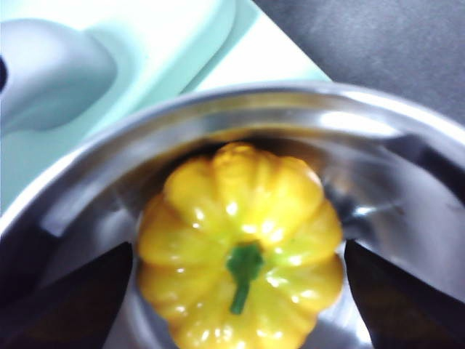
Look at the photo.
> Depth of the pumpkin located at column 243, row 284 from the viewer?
10.1 cm
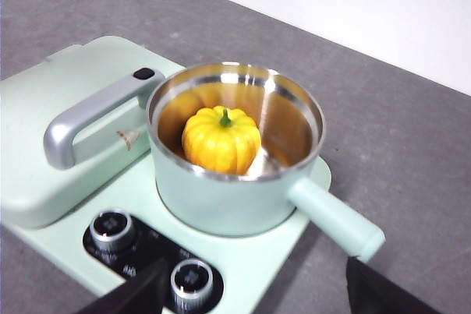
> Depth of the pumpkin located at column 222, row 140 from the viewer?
33.7 cm
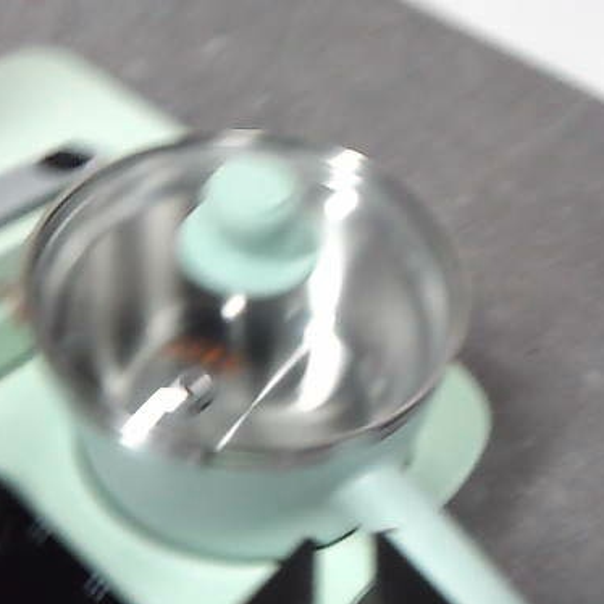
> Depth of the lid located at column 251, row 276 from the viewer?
24.1 cm
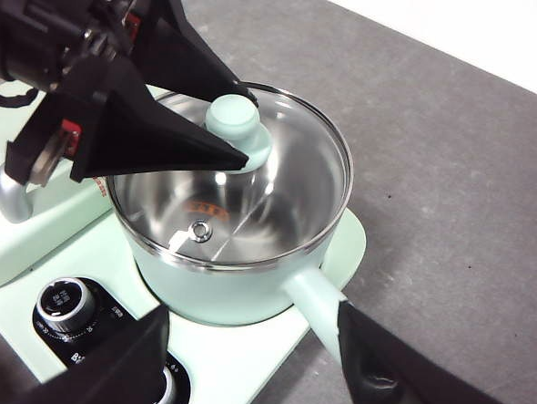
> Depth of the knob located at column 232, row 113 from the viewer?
23.0 cm
